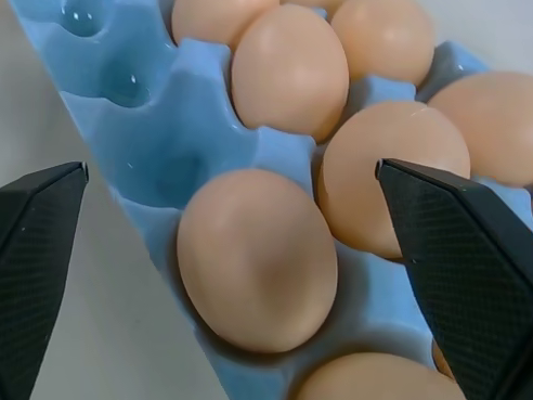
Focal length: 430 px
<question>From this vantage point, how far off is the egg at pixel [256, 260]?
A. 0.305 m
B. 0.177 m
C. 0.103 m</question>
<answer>C. 0.103 m</answer>
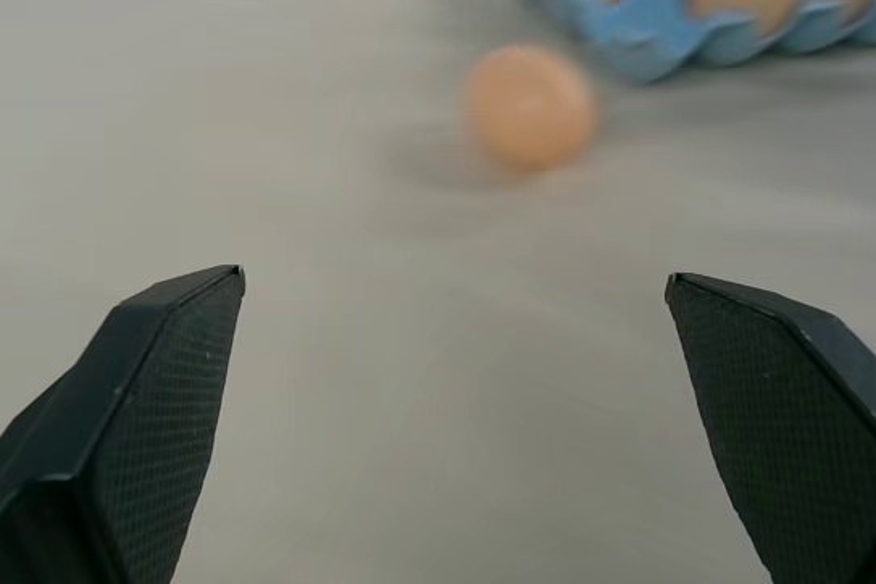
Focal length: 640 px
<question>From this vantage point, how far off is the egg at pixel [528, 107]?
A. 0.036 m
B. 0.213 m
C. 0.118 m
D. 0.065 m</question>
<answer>B. 0.213 m</answer>
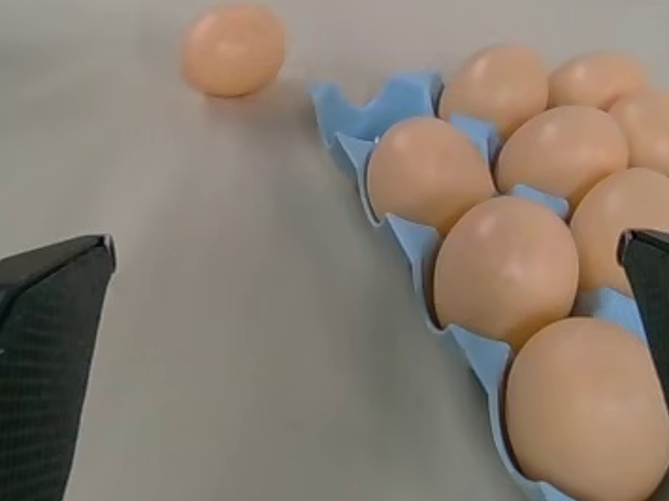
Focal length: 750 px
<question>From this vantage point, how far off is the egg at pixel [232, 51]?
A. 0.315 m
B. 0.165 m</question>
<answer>A. 0.315 m</answer>
